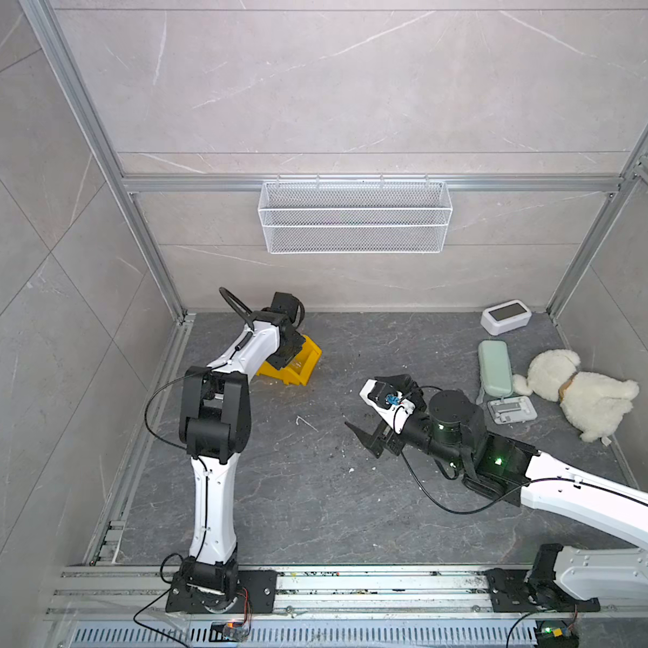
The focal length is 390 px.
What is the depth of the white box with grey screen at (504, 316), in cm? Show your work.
Physical size: about 15.6 cm
Opposite edges: (480, 324), (528, 308)
Apparent size = sqrt((528 - 480)^2 + (324 - 308)^2) = 51 px
Depth = focal length * physical size / apparent size = 390 * 15.6 / 51 = 119.3 cm
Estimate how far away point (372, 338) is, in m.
1.17
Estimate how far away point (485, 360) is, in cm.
107.3
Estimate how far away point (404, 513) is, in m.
0.85
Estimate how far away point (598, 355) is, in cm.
109.2
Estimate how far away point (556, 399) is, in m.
1.00
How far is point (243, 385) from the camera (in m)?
0.59
